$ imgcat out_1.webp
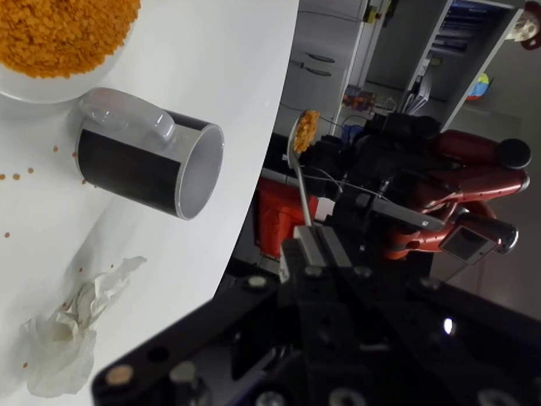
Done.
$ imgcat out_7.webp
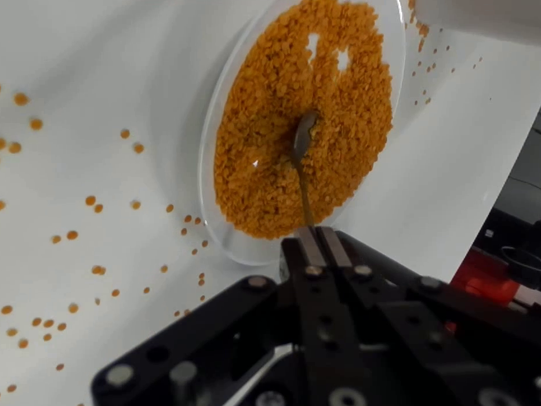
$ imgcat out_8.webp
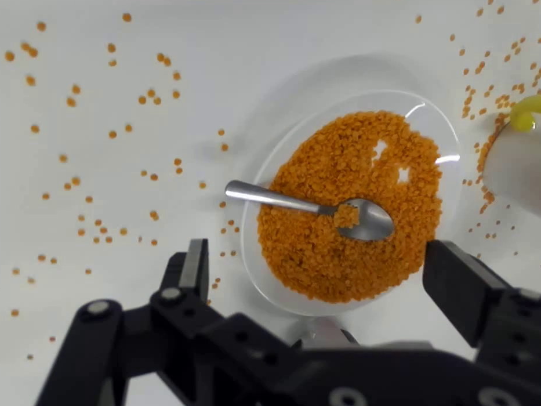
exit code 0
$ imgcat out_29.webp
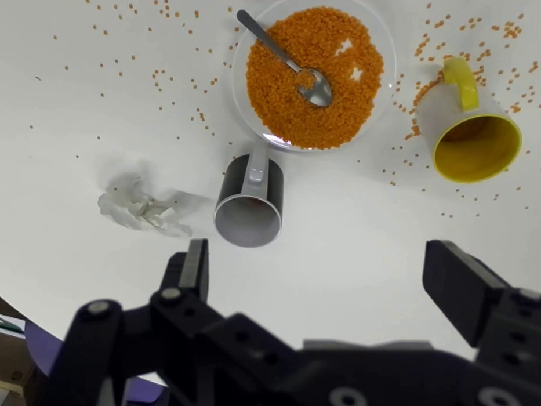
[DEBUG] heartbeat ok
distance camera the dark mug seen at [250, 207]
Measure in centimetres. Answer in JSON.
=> {"estimate_cm": 56.5}
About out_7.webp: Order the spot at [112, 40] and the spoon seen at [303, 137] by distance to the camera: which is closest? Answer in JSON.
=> {"estimate": "spot at [112, 40]"}
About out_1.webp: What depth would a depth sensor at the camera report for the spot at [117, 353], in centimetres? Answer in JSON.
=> {"estimate_cm": 52.5}
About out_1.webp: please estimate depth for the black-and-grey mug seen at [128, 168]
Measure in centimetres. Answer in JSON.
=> {"estimate_cm": 30.9}
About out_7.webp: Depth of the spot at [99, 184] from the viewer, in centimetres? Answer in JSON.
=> {"estimate_cm": 17.2}
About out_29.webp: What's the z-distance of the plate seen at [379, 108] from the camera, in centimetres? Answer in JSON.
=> {"estimate_cm": 48.7}
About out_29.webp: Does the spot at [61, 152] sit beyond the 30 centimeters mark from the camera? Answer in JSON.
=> {"estimate": true}
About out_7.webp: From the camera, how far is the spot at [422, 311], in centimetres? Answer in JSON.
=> {"estimate_cm": 10.4}
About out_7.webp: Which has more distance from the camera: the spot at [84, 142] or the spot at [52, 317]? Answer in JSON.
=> {"estimate": "spot at [52, 317]"}
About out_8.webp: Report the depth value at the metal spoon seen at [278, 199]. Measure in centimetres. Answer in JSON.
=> {"estimate_cm": 27.4}
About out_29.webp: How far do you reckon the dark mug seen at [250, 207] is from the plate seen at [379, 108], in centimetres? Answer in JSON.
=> {"estimate_cm": 21.3}
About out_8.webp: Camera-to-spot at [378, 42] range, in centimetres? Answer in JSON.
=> {"estimate_cm": 26.9}
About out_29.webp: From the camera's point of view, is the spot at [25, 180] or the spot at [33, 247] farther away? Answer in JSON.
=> {"estimate": "spot at [33, 247]"}
